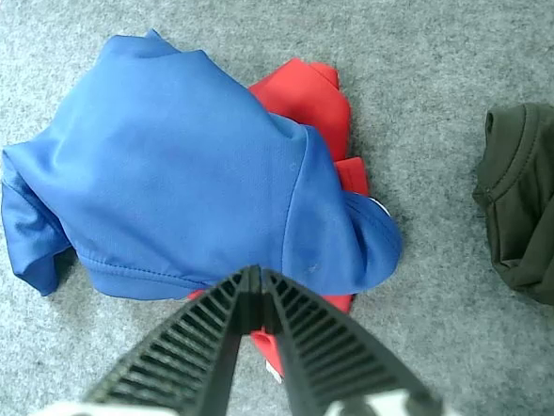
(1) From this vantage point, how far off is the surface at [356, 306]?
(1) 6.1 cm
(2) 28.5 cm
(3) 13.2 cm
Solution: (2) 28.5 cm
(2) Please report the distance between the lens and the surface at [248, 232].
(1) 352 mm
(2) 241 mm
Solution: (2) 241 mm
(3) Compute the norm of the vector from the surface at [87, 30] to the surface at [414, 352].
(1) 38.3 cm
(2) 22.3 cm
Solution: (1) 38.3 cm
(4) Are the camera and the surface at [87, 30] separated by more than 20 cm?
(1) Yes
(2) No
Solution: (1) Yes
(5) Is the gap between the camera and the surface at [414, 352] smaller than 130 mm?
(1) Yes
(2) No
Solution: (2) No
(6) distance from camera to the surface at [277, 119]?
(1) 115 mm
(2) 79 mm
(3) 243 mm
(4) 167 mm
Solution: (3) 243 mm
